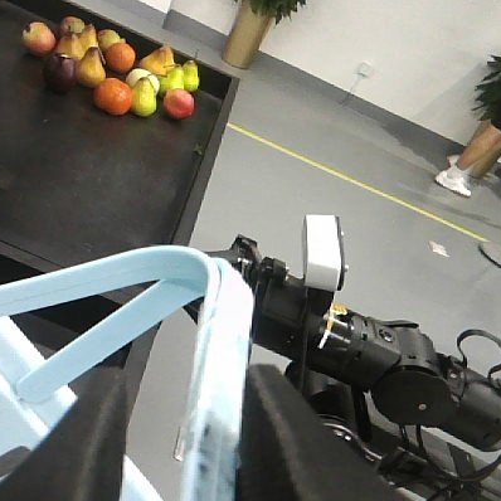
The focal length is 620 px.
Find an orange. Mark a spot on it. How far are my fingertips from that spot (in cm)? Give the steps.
Where the fingertips would meet: pixel (189, 407), depth ≈ 12.0 cm
Orange: pixel (113, 92), depth ≈ 141.9 cm
Forward = object depth - fingertip depth = 141.9 - 12.0 = 129.9 cm
Right of the fingertips ≈ -16.8 cm
Down from the fingertips ≈ -39.4 cm
Total distance = √(forward² + right² + down²) = √(129.9² + (-16.8)² + (-39.4)²) = 136.8 cm
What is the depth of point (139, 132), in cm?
141.5
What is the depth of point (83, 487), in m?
0.077
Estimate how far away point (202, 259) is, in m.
0.195
